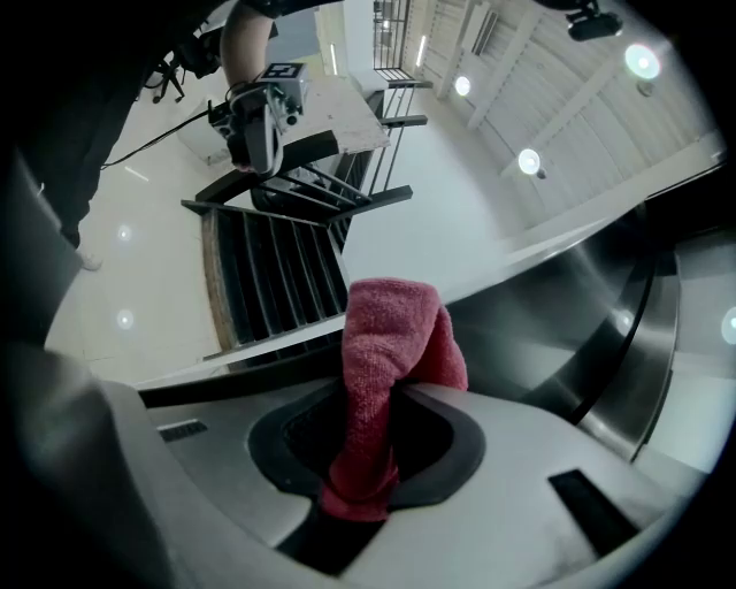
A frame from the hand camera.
<question>What's the range from the camera to the cloth @ [389, 358]?</question>
<answer>0.09 m</answer>
<question>How far would I have to move to get from the cloth @ [389, 358] to the point at [446, 138] in a straight line?</question>
<answer>5.61 m</answer>
<question>which one closer to camera, the point at [365, 207] or the point at [446, 138]?</question>
<answer>the point at [365, 207]</answer>
<question>For the point at [407, 268] and the point at [365, 134], which is farther from the camera?</question>
<answer>the point at [407, 268]</answer>
